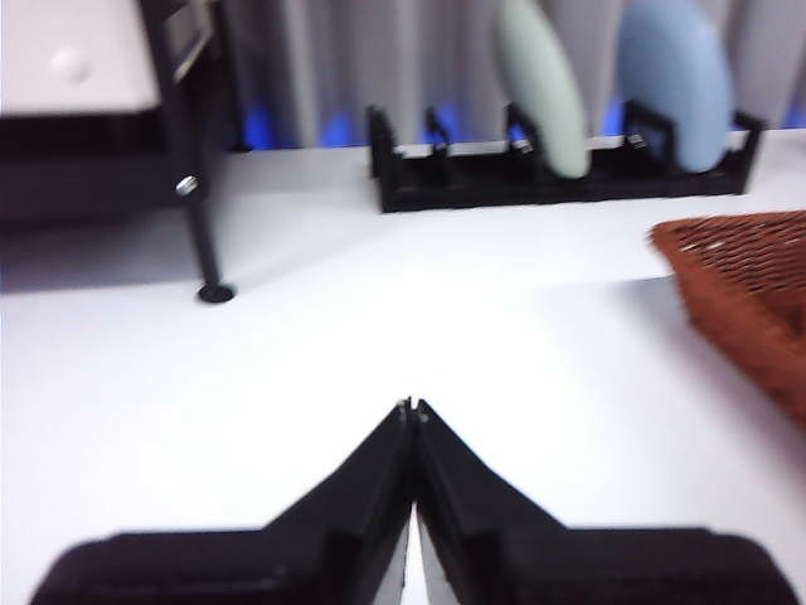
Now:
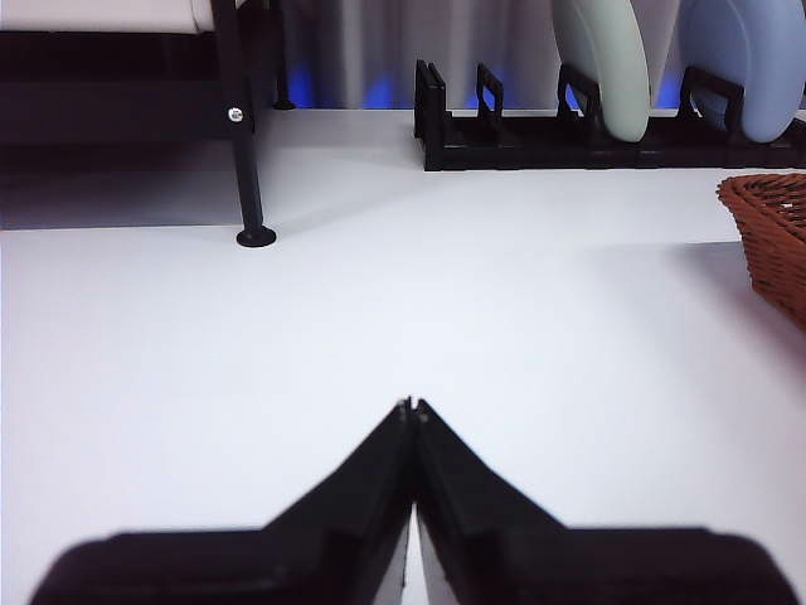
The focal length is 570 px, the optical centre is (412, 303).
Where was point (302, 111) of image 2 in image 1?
[261, 153]
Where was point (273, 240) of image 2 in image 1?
[234, 295]
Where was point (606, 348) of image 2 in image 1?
[552, 393]
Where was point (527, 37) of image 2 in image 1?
[475, 74]
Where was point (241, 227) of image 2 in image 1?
[201, 283]
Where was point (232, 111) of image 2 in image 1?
[182, 184]
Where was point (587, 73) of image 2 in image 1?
[530, 114]
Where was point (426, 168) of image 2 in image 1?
[383, 209]
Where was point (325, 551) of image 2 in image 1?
on the gripper
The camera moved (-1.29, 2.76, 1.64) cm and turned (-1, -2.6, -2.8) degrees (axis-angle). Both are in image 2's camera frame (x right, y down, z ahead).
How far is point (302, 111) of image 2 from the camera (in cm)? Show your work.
Same point in image 1: (261, 153)
Lens distortion: small
Without the rotation = (261, 153) rotated by (1, 2.6, 2.8) degrees = (295, 137)
Disparity in y = 137 - 111 = 26 px
Pixels from centre = 137 - 303 = -166 px
Depth = (focal length * move down - pixels from centre * move ahead) / disparity = (570 * 2.76 - (-166) * 1.64) / 26 = (1573.2 - (-272.24)) / 26 = 1845.44 / 26 = 71.0 cm
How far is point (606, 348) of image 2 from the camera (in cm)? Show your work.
Same point in image 1: (552, 393)
Lens distortion: small
Without the rotation = (552, 393) rotated by (1, 2.6, 2.8) degrees = (575, 391)
Disparity in y = 391 - 348 = 43 px
Pixels from centre = 391 - 303 = 88 px
Depth = (focal length * move down - pixels from centre * move ahead) / disparity = (570 * 2.76 - 88 * 1.64) / 43 = (1573.2 - 144.32) / 43 = 1428.88 / 43 = 33.2 cm
